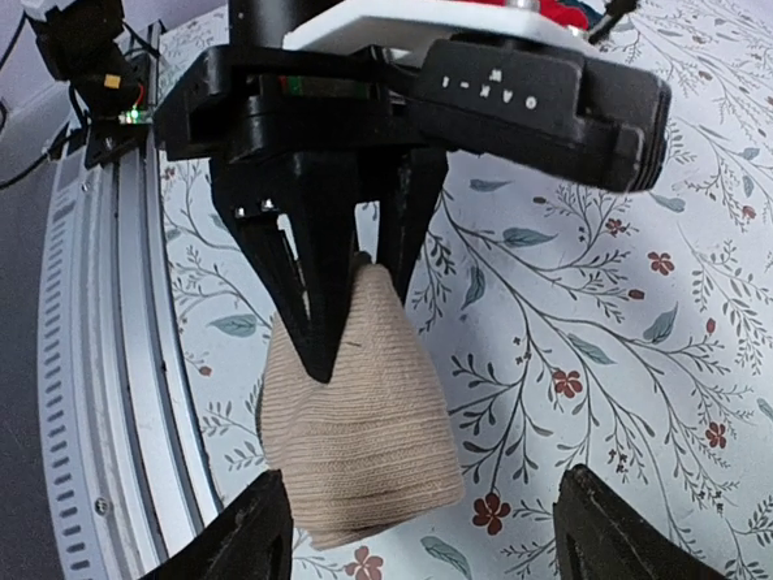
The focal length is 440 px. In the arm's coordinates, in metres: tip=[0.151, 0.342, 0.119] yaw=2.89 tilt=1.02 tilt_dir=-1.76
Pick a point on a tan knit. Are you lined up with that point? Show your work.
Tan knit: at (359, 444)
Going straight down, the gripper lands at: (433, 496)
Offset right in the image ≈ -0.021 m
Offset up in the image ≈ 0.015 m
Image right, in the arm's axes = (cos(yaw), sin(yaw)) = (cos(2.89), sin(2.89)) = (-0.969, 0.249)
Image up, in the arm's axes = (-sin(yaw), cos(yaw)) = (-0.249, -0.969)
Move = offset right × image right + offset up × image up = -0.021 × (-0.969, 0.249) + 0.015 × (-0.249, -0.969) = (0.017, -0.020) m
New position = tip + move = (0.151, 0.342) + (0.017, -0.020) = (0.168, 0.322) m
Distance to move = √(0.017² + (-0.020)²) = 0.026 m
Lined up (within 0.02 m)? 0.026 ≥ 0.02, so no
